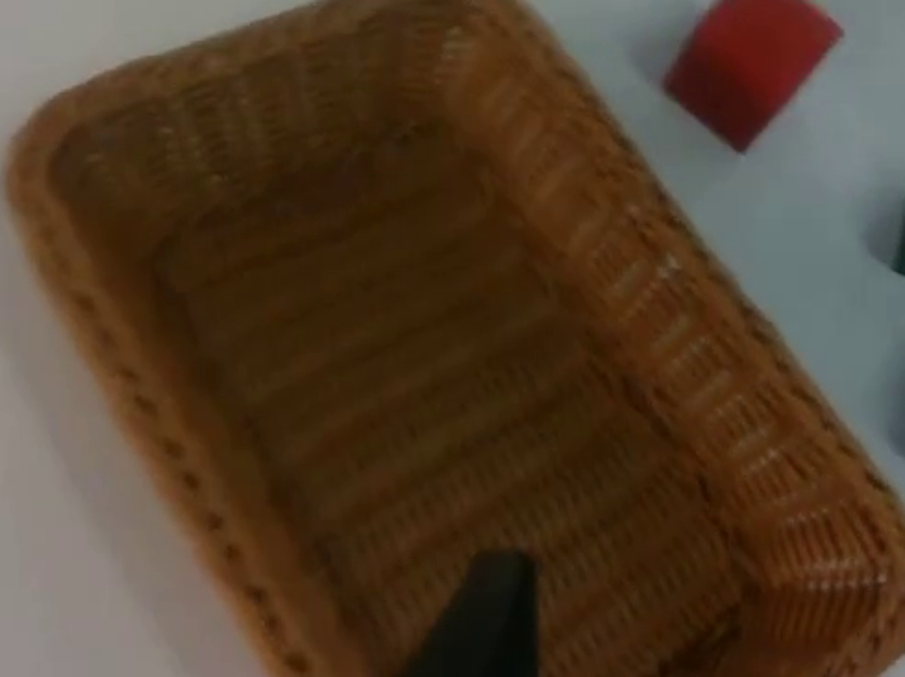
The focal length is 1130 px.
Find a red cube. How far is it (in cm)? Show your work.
Location: (750, 54)
Edges: (700, 16), (794, 92)
Apparent size = sqrt((794 - 700)**2 + (92 - 16)**2) = 121 px
Real size ~ 5.1 cm
Distance = focal length * real size / apparent size = 1130 * 5.1 / 121 = 47.6 cm
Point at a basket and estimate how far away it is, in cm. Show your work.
Location: (80, 219)
Edges: (201, 553), (708, 251)
Apparent size = sqrt((708 - 201)**2 + (553 - 251)**2) = 590 px
Real size ~ 19.9 cm
Distance = focal length * real size / apparent size = 1130 * 19.9 / 590 = 38.1 cm
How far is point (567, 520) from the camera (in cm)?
40.9
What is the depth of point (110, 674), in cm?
35.8
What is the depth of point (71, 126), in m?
0.366
